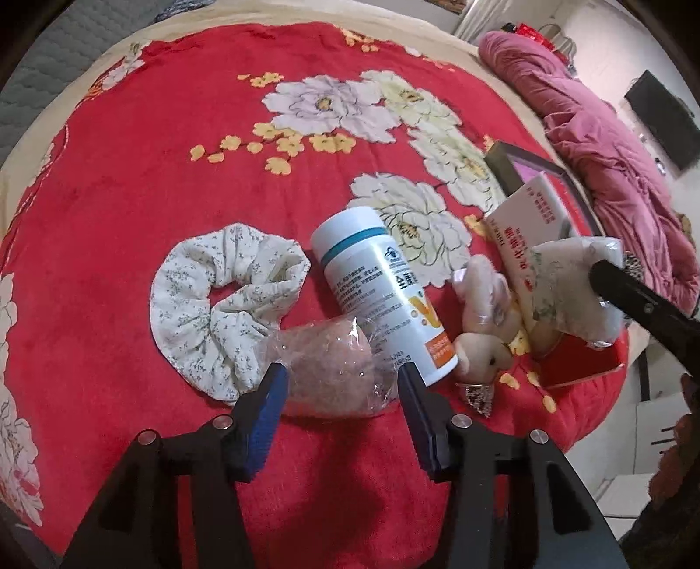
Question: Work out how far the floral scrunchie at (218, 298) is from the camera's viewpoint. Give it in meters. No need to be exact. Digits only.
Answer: 0.15

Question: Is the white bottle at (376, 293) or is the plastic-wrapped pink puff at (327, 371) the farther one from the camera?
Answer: white bottle

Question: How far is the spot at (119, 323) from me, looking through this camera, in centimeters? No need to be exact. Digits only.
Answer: 12

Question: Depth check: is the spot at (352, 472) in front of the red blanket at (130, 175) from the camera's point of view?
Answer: Yes.

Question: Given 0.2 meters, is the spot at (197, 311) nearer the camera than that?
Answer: Yes.

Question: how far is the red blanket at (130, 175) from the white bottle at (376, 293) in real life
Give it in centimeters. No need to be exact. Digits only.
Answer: 23

